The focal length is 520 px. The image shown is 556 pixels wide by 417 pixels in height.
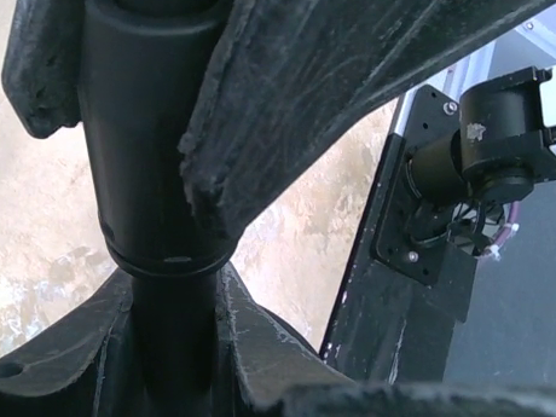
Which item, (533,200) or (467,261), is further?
(533,200)

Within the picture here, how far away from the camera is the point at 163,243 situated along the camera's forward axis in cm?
8.3

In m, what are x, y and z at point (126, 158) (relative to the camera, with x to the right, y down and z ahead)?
(-0.021, -0.007, 0.071)

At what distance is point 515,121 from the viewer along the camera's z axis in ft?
1.287

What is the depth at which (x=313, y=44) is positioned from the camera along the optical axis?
0.172 feet

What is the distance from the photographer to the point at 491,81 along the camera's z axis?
1.340ft

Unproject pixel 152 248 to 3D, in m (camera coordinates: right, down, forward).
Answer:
(-0.021, 0.006, 0.083)

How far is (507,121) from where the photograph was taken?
0.395 m

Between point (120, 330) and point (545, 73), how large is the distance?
1.278 feet

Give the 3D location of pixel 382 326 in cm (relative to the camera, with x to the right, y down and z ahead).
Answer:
(8.7, 10.0, 46.4)

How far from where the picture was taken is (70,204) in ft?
1.201

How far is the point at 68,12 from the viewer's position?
0.062 metres

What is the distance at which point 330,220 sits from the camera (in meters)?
0.471

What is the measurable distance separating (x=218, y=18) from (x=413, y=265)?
0.452 m

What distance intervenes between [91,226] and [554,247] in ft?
1.563

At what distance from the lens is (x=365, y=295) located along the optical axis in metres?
0.464

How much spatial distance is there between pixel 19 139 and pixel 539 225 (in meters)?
0.518

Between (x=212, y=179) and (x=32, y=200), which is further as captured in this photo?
(x=32, y=200)

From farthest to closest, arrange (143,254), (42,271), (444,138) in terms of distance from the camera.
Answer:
1. (444,138)
2. (42,271)
3. (143,254)

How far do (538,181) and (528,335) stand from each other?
20.1cm

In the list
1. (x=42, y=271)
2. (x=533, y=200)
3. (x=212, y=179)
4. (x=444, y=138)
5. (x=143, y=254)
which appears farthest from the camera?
(x=533, y=200)

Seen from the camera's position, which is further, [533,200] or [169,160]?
[533,200]
